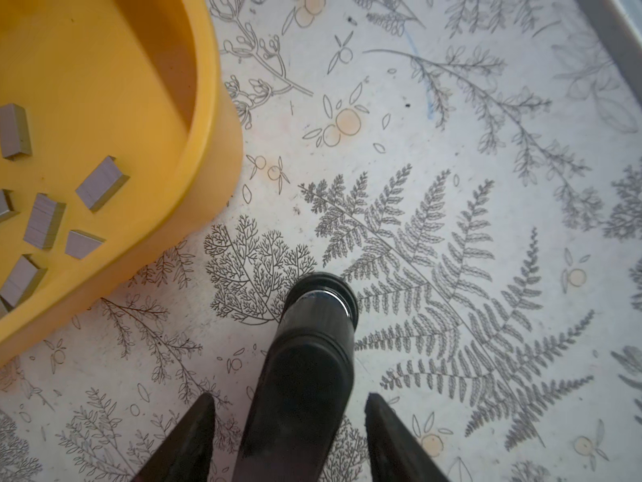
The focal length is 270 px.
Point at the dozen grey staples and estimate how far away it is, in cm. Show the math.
Location: (44, 227)
Opposite edges: (36, 247), (51, 199)
Apparent span = √((51 - 36)² + (247 - 199)²) = 50 px
Physical span ≈ 2.7 cm
Distance = focal length × physical span / apparent span = 270 × 2.7 / 50 = 14.6 cm
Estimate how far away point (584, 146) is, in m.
0.121
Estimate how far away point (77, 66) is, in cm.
14.8
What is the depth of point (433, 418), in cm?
13.3
